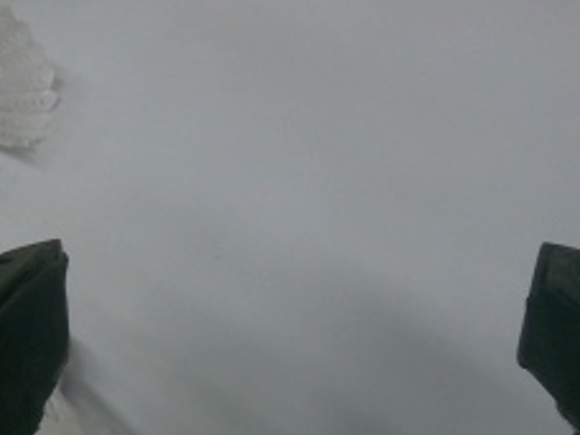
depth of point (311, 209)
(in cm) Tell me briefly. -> 23.8 cm or so.
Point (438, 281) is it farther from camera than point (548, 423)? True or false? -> true
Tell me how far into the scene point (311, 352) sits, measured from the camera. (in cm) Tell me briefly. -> Roughly 20.2 cm from the viewpoint.
